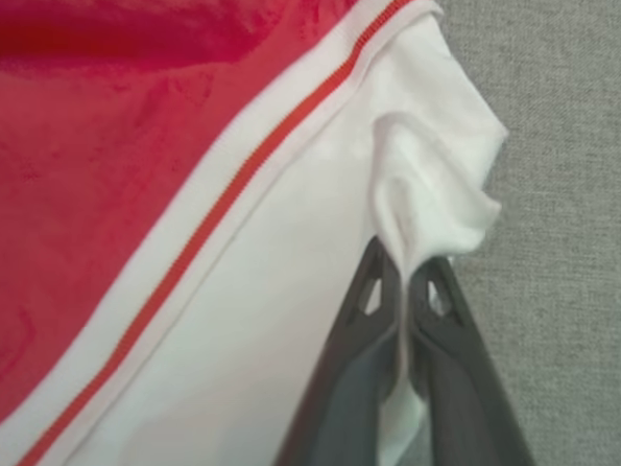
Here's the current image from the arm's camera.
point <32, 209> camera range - 0.127 meters
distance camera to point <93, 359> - 0.122 meters
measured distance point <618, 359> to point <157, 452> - 0.117 meters
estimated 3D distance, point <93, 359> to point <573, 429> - 0.118 meters
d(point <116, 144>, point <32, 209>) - 0.023 meters
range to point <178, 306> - 0.124 meters
